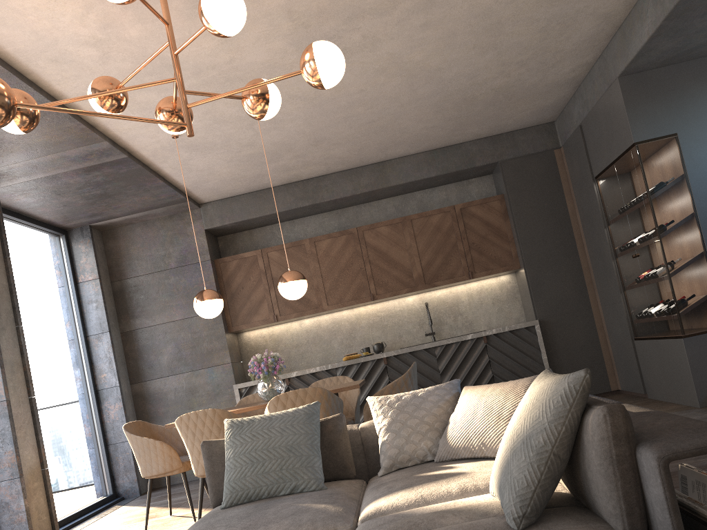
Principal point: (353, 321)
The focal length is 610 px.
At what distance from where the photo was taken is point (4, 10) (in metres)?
3.10

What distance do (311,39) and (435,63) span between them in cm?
116

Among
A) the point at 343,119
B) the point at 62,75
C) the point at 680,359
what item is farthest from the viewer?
the point at 343,119

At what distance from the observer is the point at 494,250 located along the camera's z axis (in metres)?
6.84

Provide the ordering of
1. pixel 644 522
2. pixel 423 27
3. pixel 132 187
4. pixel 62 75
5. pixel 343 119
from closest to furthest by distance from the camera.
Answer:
pixel 644 522 → pixel 62 75 → pixel 423 27 → pixel 343 119 → pixel 132 187

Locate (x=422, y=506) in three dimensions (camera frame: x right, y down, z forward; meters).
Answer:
(0.27, 0.73, 2.39)

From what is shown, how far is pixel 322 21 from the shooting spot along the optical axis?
12.5 ft

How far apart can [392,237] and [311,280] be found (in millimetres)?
1046

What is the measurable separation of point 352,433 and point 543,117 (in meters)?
4.74

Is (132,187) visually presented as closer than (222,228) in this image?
Yes

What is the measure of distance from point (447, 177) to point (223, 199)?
2.57 meters

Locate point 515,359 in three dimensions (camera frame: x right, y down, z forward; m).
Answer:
(1.74, 0.42, 6.55)

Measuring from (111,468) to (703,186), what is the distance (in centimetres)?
627

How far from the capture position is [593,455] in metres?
1.66

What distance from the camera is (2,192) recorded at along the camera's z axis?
17.4 ft

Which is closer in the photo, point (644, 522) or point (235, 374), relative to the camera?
point (644, 522)

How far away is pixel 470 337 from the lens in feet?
21.5

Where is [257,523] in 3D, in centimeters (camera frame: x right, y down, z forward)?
(-40, 84, 253)

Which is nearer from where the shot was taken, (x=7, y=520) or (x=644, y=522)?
(x=644, y=522)

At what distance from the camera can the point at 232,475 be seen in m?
2.97

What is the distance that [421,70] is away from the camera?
15.7ft

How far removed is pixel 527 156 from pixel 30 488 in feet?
18.9

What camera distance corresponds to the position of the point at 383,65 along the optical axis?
457cm
